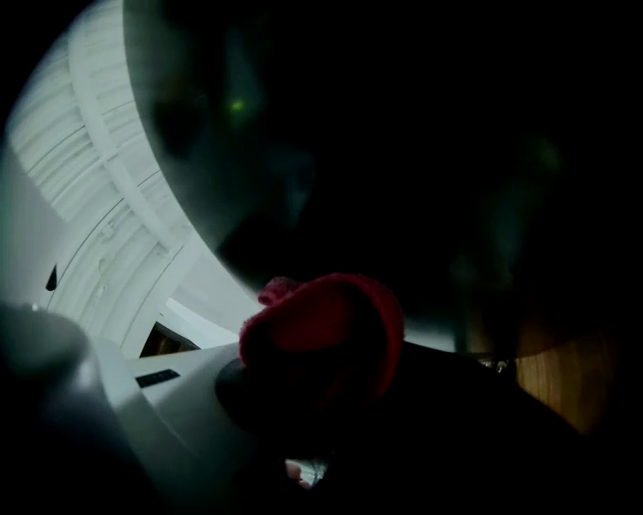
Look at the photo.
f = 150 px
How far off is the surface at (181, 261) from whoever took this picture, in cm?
122.9

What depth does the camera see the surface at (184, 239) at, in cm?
123.9

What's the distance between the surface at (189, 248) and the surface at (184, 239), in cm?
12.6

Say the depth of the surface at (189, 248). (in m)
1.327

